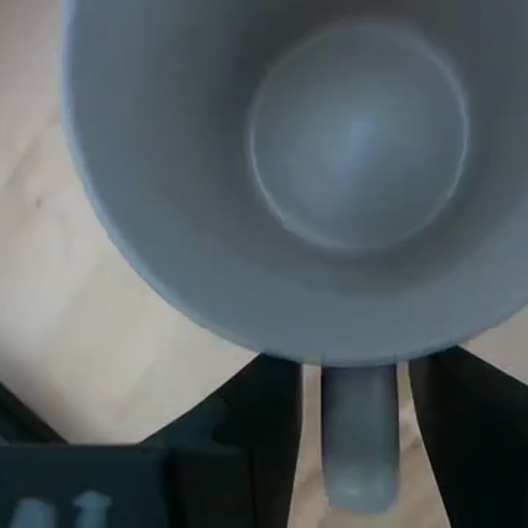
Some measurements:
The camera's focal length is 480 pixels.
(1) Robot, is the light grey mug under 3 centimeters from your finger tips? (yes/no)
Solution: No.
